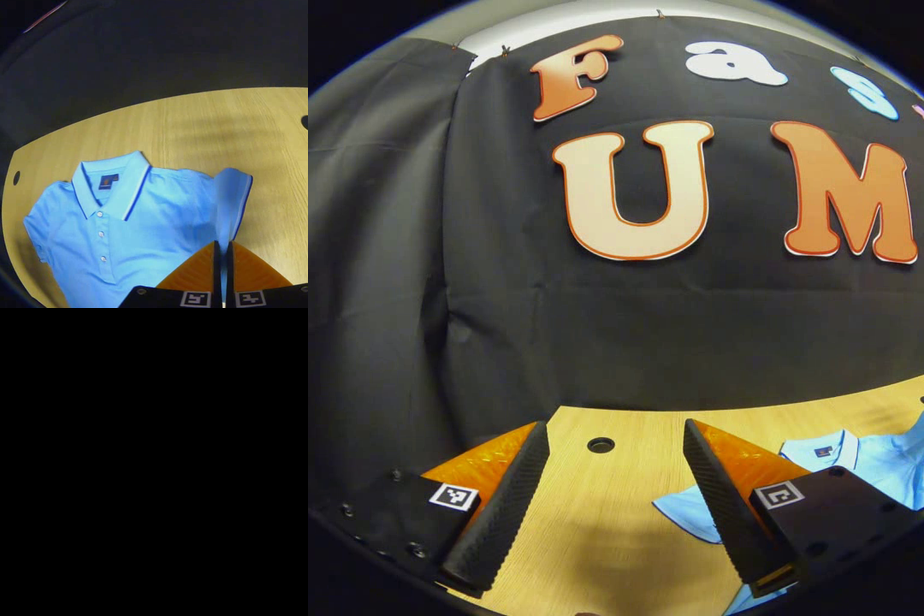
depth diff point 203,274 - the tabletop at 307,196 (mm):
-97
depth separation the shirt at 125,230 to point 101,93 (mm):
132
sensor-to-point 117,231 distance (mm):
247
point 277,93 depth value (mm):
315
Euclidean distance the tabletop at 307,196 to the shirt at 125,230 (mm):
282
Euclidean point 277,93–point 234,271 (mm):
417
